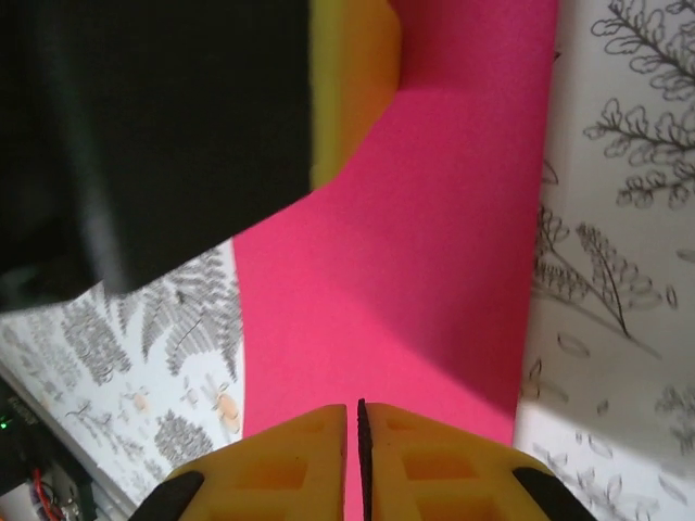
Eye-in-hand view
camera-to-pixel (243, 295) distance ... 6 in
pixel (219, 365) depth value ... 7 in
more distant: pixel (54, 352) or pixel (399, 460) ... pixel (54, 352)
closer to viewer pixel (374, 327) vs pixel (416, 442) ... pixel (416, 442)
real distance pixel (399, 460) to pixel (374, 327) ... 2 in
